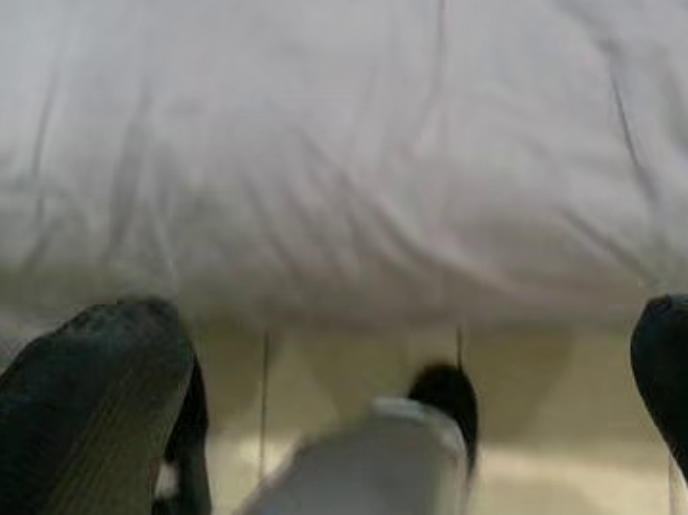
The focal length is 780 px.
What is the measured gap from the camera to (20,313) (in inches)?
15.50

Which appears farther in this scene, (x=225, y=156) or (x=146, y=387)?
(x=225, y=156)

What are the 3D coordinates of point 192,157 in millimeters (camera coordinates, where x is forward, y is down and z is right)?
(304, -38, -58)

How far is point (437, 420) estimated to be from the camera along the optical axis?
1.323 feet

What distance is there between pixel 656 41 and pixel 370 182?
0.371 ft

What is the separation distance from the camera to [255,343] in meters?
0.74

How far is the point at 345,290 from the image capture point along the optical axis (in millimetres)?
340

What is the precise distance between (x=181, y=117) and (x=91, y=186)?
0.05 meters

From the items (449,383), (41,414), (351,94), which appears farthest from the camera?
(449,383)

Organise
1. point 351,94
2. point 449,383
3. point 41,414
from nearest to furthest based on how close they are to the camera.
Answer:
point 41,414
point 351,94
point 449,383

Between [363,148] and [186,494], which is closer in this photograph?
[363,148]

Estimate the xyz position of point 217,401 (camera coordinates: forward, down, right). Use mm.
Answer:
(743, 137, -119)

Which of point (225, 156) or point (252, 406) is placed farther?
point (252, 406)

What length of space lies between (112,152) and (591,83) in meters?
0.18

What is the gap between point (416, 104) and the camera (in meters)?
0.29

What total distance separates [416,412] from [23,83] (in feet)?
0.80

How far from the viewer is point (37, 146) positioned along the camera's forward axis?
1.022ft

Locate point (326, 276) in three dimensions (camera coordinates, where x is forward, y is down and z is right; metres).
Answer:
(0.332, 0.008, -0.007)

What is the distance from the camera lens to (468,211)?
0.976 feet

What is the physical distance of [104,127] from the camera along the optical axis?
30.6cm

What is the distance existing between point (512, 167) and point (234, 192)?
0.351 ft

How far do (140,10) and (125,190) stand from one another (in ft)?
0.23

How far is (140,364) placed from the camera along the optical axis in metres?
0.09
